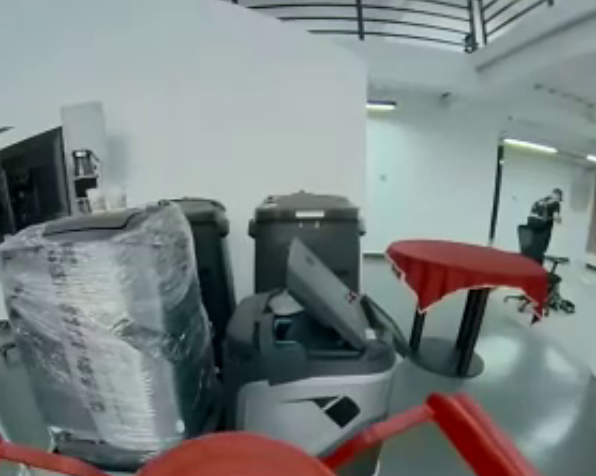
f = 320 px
> Which is nearer to us in this shot, the surface at (286, 436) or the surface at (125, 161)?
the surface at (286, 436)
> Need to know the nearer one: the surface at (419, 462) or the surface at (168, 183).
the surface at (419, 462)
> From where this photo was taken, how far away is the surface at (50, 309)?
around 83 centimetres
> The surface at (414, 204): less than 770 centimetres from camera? Reply YES or NO.
YES
> Say the depth of the surface at (425, 449).
around 129 centimetres
> How far apart, point to point, are the surface at (168, 183) and the surface at (414, 204)?
around 406 centimetres
